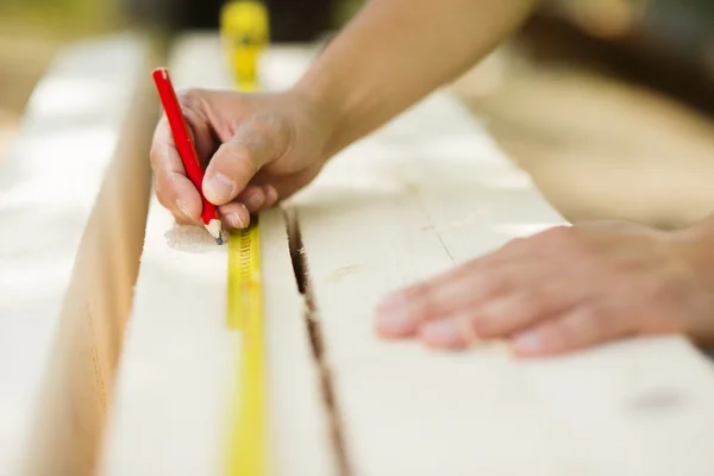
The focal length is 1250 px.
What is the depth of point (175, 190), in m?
0.764
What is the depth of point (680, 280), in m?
0.657
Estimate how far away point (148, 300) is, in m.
0.685
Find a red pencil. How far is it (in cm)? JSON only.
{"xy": [186, 149], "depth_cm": 77.6}
